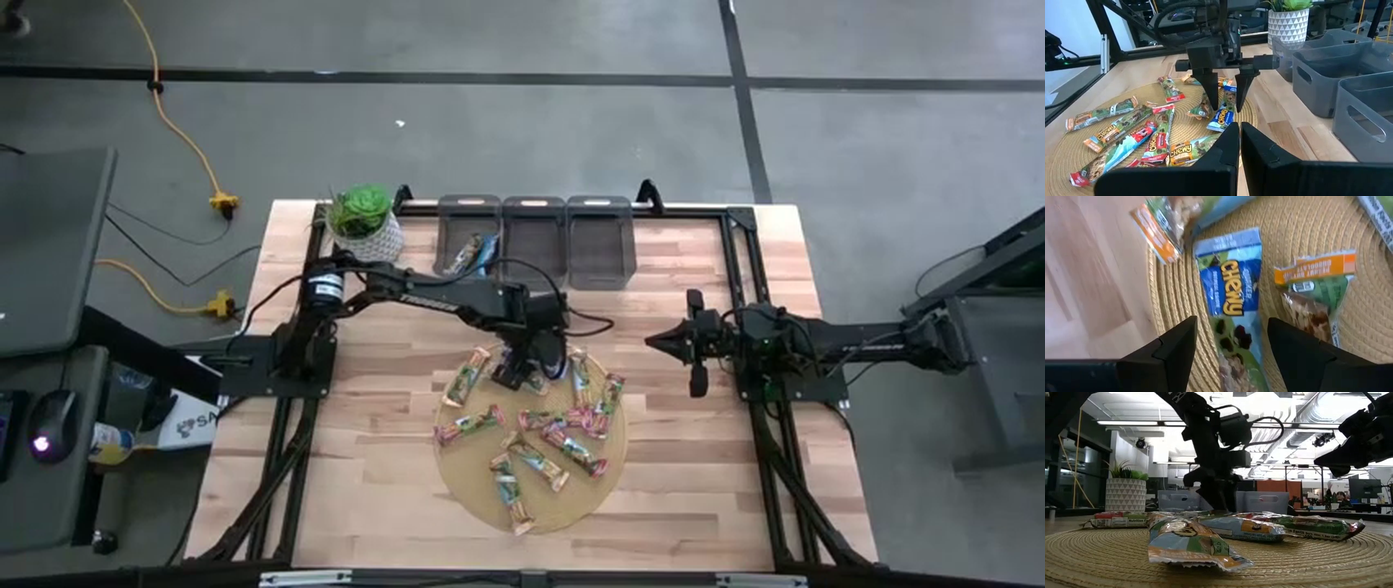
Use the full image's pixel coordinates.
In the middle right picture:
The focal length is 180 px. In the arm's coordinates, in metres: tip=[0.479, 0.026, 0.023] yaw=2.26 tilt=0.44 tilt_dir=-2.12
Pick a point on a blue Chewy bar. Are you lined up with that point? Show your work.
Blue Chewy bar: at (1227, 289)
Going straight down, the gripper lands at: (1236, 326)
Gap right in the picture ≈ -0.004 m
Gap up in the picture ≈ 0.022 m
Picture right, in the arm's axes = (cos(yaw), sin(yaw)) = (cos(2.26), sin(2.26)) = (-0.636, 0.772)
Picture up, in the arm's axes = (-sin(yaw), cos(yaw)) = (-0.772, -0.636)
Move = gap right × picture right + gap up × picture up = -0.004 × (-0.636, 0.772) + 0.022 × (-0.772, -0.636) = (-0.014, -0.017) m
Goal = tip + move = (0.479, 0.026) + (-0.014, -0.017) = (0.465, 0.009) m
Distance to move = √((-0.014)² + (-0.017)²) = 0.022 m
Lined up (within 0.02 m)? 0.022 ≥ 0.02, so no
